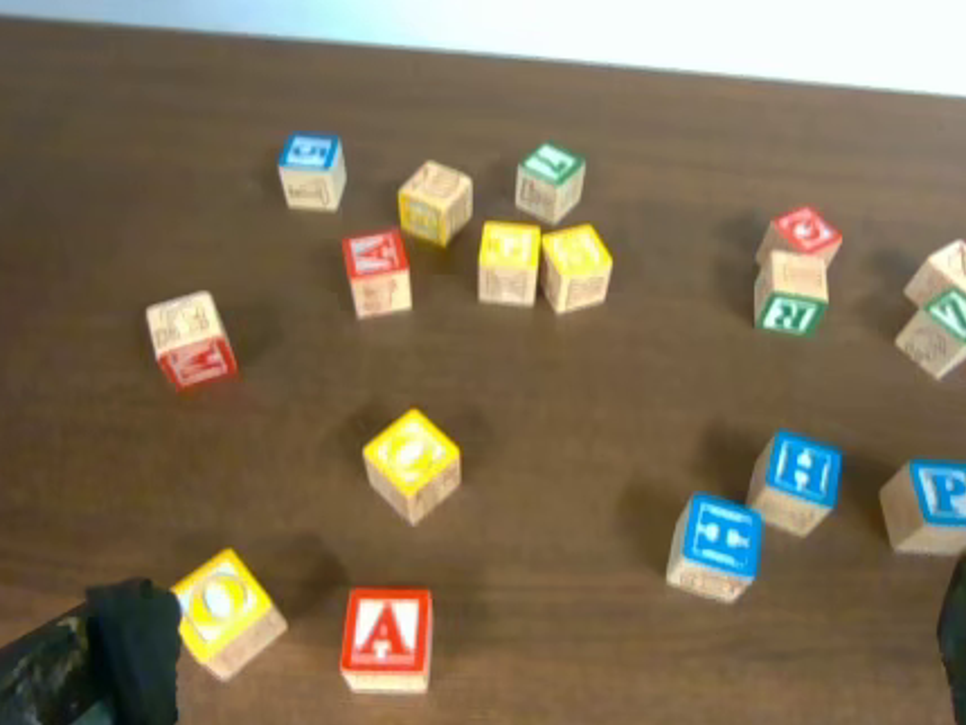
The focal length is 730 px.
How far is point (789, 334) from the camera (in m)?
0.406
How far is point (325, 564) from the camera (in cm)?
31.3
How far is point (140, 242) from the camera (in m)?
0.417
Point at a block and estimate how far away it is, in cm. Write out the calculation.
Pixel: (233, 624)
Edge pixels: (190, 574), (254, 655)
Apparent size = √((254 − 190)² + (655 − 574)²) = 103 px
Physical size ≈ 4.1 cm
Depth = focal length × physical size ÷ apparent size = 730 × 4.1 ÷ 103 = 29.1 cm
